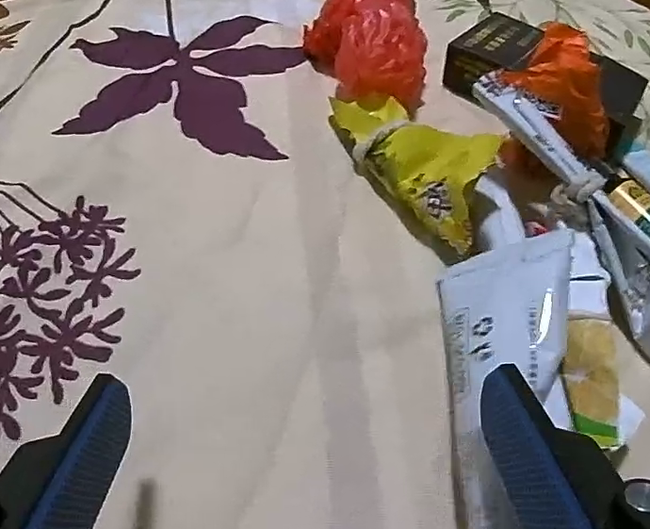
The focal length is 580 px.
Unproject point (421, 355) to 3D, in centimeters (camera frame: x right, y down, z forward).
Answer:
(2.8, 2.7, 16.6)

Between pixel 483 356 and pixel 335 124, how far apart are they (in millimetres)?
127

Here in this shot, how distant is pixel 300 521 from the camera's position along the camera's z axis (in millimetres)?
132

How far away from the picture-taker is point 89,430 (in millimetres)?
92

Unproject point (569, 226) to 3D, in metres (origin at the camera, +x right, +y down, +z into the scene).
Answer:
(0.081, -0.012, 0.179)

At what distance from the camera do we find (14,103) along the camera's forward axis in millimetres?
241

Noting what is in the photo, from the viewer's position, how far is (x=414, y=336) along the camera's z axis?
0.17 m

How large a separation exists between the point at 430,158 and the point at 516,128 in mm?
32

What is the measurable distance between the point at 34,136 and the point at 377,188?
14.8cm

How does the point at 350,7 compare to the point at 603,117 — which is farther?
the point at 350,7

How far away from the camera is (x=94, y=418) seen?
9.6cm

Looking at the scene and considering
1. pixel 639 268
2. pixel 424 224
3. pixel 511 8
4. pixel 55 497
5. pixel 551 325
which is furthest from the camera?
pixel 511 8

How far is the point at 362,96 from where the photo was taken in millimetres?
224

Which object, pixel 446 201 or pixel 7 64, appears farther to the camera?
pixel 7 64

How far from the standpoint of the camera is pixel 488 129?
9.48 inches

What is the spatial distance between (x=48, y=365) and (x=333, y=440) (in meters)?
0.09

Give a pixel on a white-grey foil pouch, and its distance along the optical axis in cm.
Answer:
[504,346], 14.2 cm

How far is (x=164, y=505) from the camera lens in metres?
0.13
